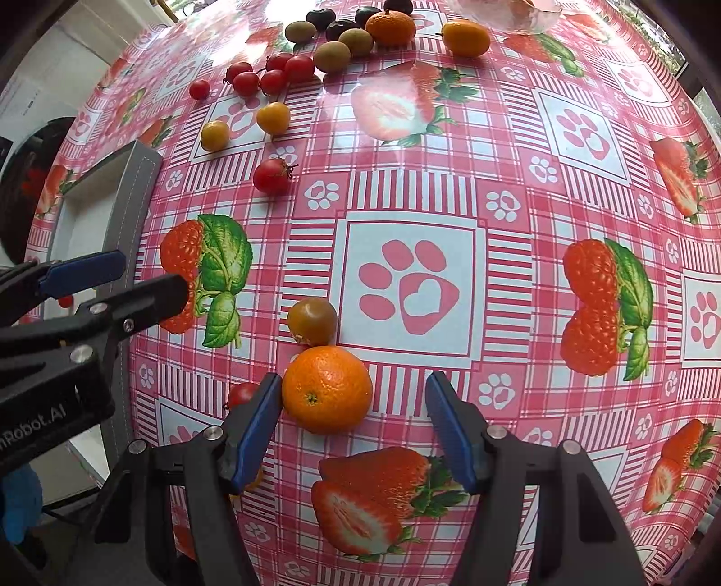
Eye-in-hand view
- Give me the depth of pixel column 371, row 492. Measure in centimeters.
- 12.3 centimeters.
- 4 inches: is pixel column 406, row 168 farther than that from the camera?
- Yes.
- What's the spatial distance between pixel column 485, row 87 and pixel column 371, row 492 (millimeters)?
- 258 millimeters.
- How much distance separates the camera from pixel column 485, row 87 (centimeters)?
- 12.7 centimeters.
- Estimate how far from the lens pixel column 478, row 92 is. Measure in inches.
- 5.0 inches.
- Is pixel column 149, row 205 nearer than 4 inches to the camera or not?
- No.
